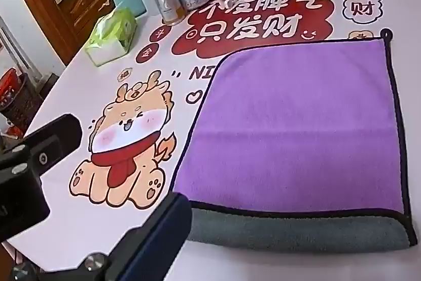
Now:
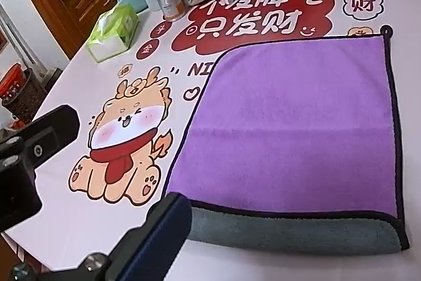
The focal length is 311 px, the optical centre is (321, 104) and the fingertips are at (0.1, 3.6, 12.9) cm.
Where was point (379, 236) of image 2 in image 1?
[387, 232]
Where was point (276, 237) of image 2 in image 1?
[285, 236]
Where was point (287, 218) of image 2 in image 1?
[295, 218]
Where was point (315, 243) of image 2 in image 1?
[323, 241]
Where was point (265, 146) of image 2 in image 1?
[269, 148]
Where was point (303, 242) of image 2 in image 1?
[312, 241]
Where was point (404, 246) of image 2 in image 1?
[412, 242]
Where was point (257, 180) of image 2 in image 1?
[263, 181]
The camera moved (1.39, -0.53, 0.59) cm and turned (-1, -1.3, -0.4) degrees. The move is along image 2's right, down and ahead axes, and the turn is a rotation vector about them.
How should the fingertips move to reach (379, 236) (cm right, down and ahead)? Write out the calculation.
Match in image 1: (387, 232)
Lens distortion: large, but it has little effect on this depth
Corrected for the turn = (387, 232) rotated by (1, 1.3, 0.4) degrees = (393, 227)
Parallax in x = 393 - 379 = 14 px
Pixels from centre = 393 - 321 = 72 px
Depth = (focal length × move right - pixels from centre × move ahead) / parallax = (311 × 1.39 - 72 × 0.59) / 14 = (432.29 - 42.48) / 14 = 389.81 / 14 = 27.8 cm
Right of the camera ≈ 5.6 cm
Down from the camera ≈ 12.8 cm
From the fingertips = (right, down, depth) - fingertips = (5.6, 12.8, 27.8) - (0.1, 3.6, 12.9) = (5.5, 9.2, 14.9) cm
Is that point where the fingertips would close? no
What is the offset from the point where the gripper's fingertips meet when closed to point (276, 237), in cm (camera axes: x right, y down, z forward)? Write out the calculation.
Match in image 1: (285, 236)
Lens distortion: large, but it has little effect on this depth
Corrected for the turn = (285, 236) rotated by (1, 1.3, 0.4) degrees = (291, 229)
Parallax in x = 291 - 276 = 15 px
Pixels from centre = 291 - 321 = -30 px
Depth = (focal length × move right - pixels from centre × move ahead) / parallax = (311 × 1.39 - (-30) × 0.59) / 15 = (432.29 - (-17.7)) / 15 = 449.99 / 15 = 30.0 cm
Right of the camera ≈ -4.6 cm
Down from the camera ≈ 13.8 cm
From the fingertips = (right, down, depth) - fingertips = (-4.6, 13.8, 30.0) - (0.1, 3.6, 12.9) = (-4.7, 10.2, 17.1) cm
Is that point where the fingertips would close? no
